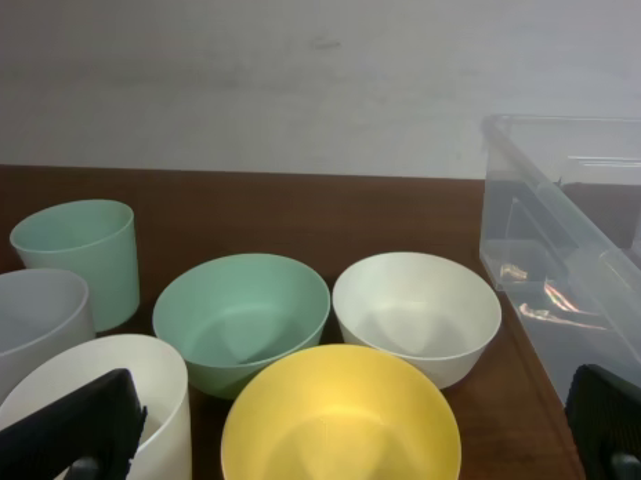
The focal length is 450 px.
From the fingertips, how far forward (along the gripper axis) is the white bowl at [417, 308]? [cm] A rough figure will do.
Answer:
Approx. 24cm.
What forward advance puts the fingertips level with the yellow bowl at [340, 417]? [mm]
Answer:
That'd be 132mm.
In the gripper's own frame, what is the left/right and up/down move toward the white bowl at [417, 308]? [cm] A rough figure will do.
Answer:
It's 5cm right and 15cm down.
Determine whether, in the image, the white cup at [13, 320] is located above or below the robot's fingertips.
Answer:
The white cup at [13, 320] appears above the robot's fingertips in the image.
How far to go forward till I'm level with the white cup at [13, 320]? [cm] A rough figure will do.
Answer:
Approximately 15cm.
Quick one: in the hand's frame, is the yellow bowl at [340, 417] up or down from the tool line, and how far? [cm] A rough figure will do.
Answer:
Go 16cm down.
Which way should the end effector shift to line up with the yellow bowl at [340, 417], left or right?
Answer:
Left, I think.
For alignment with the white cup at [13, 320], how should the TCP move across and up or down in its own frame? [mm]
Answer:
Move the gripper 214mm left and 97mm down.
